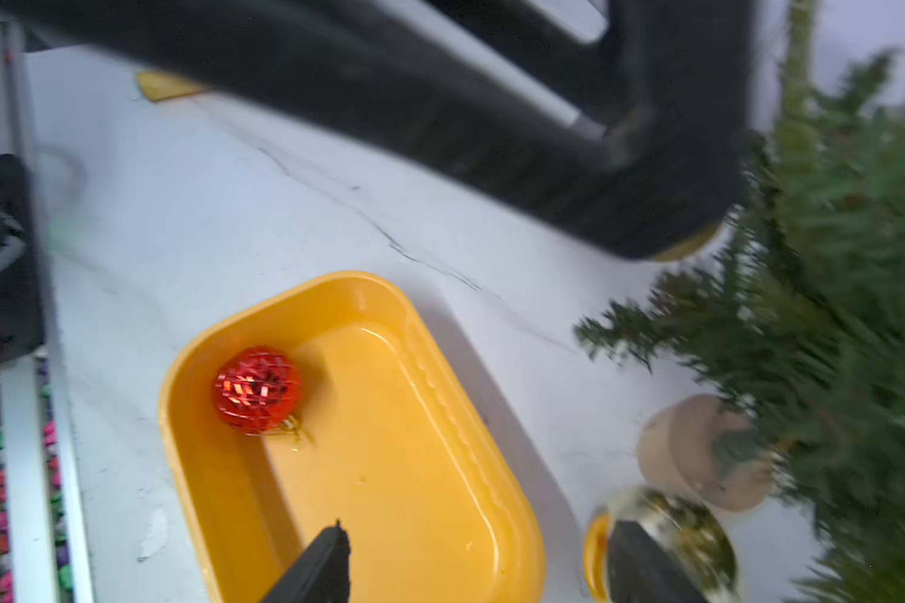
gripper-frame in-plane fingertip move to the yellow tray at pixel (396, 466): 0.061 meters to the left; 0.139 meters down
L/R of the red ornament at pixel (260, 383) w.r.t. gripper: left
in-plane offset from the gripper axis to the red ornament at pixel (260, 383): 0.144 meters to the left; 0.068 meters down
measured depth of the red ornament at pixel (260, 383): 0.267 meters
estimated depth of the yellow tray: 0.301 meters
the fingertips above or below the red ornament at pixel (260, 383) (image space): below
